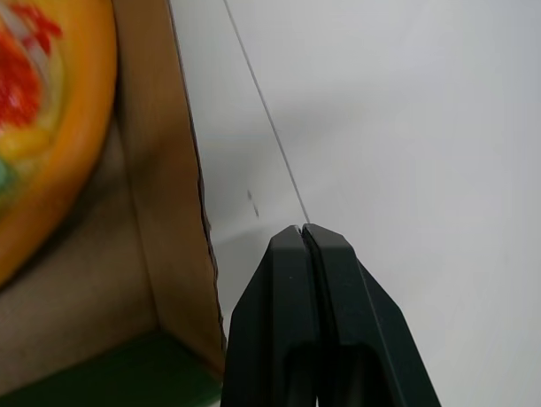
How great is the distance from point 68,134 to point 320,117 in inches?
4.11

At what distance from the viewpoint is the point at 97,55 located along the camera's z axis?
109 millimetres

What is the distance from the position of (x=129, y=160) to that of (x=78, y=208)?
0.076 feet

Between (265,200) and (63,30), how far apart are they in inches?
3.48

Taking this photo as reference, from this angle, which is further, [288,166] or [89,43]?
[288,166]

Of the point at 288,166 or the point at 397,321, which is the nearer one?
the point at 397,321

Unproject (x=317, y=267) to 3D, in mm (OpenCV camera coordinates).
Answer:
(10, 13, 72)

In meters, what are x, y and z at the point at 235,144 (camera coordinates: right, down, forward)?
(-0.014, -0.023, 0.139)

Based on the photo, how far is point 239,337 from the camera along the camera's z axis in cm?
6.2

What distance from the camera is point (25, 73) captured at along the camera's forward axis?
0.100 metres

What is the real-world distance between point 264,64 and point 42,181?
0.315 feet

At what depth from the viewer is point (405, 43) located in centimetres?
20.4

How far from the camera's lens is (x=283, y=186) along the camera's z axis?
5.84 inches

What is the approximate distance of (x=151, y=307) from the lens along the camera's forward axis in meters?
0.127

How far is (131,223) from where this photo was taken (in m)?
0.124

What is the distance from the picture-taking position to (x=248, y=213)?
0.138 meters

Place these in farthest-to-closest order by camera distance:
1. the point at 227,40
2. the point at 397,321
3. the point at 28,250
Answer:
the point at 227,40 → the point at 28,250 → the point at 397,321

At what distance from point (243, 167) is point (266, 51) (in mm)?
53

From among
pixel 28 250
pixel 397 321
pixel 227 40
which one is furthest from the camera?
pixel 227 40

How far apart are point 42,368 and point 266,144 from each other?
0.362 feet

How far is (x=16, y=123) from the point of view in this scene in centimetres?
9.8

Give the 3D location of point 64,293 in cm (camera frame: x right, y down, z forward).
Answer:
(-6.7, 2.9, 11.2)
